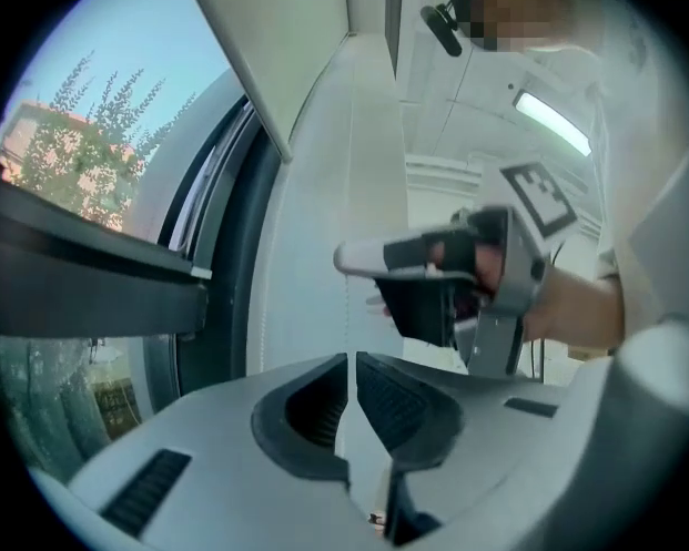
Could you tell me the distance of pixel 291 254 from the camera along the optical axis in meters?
0.24

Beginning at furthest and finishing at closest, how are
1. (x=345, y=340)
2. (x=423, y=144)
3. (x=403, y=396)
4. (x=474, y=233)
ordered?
(x=423, y=144) > (x=345, y=340) > (x=474, y=233) > (x=403, y=396)

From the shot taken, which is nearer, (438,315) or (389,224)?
(438,315)

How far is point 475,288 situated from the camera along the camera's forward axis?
0.09 metres

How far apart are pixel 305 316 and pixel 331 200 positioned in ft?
0.58

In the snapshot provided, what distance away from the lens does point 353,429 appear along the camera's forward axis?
0.20m

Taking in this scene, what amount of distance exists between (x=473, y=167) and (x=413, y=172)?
64.6 cm

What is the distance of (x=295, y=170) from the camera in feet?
0.86

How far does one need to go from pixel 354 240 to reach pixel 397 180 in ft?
0.40

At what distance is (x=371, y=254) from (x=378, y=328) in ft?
0.44

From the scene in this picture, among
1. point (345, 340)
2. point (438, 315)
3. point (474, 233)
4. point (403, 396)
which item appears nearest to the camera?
point (403, 396)

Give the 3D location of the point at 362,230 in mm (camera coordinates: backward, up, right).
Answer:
(-227, 64, 25)

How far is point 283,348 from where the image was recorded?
221mm

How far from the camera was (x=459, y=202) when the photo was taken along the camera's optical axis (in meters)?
1.74

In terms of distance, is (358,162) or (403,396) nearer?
(403,396)

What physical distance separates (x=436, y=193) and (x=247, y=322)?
229.2 centimetres

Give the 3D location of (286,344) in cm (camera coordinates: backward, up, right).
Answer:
(-22.2, -9.7, -8.2)

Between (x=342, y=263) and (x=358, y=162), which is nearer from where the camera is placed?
(x=342, y=263)

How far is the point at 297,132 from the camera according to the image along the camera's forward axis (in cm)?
28.0

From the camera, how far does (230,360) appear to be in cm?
19.3

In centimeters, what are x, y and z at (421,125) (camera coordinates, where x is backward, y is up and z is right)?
(-127.2, 154.1, 77.1)

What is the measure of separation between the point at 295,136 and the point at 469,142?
215.8cm

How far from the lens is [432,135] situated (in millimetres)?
1356
